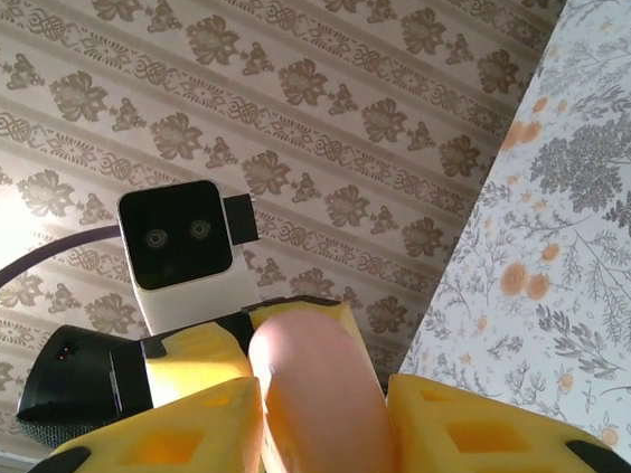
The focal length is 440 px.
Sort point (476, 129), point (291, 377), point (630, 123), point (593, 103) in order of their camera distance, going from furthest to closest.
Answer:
point (476, 129) → point (593, 103) → point (630, 123) → point (291, 377)

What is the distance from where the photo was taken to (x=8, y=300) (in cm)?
62.6

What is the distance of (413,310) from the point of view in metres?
0.734

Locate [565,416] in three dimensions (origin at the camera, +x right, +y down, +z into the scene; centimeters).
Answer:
(21.8, 15.7, 37.7)

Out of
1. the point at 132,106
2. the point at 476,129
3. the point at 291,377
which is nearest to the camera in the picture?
the point at 291,377

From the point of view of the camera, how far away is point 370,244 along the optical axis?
69.8 cm

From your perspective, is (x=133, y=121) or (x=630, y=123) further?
(x=133, y=121)

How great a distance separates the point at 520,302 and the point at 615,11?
35.5cm

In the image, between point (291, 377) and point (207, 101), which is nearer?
point (291, 377)

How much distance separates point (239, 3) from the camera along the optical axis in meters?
0.592

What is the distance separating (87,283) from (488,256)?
563 mm

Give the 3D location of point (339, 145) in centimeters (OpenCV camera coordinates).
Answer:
(3.6, -13.7, 65.7)

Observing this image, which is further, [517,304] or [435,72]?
[435,72]

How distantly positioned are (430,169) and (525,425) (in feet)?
2.137

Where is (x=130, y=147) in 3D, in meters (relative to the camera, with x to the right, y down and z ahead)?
(-0.259, -0.125, 0.609)

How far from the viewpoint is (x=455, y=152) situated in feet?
2.257

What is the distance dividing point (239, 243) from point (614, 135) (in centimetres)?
42.2

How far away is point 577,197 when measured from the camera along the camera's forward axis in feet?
1.478

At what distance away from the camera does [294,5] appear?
60.3cm

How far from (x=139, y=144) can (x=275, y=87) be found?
0.685ft

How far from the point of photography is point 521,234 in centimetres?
51.3

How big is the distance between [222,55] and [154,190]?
49.1 cm

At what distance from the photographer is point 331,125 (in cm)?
64.9
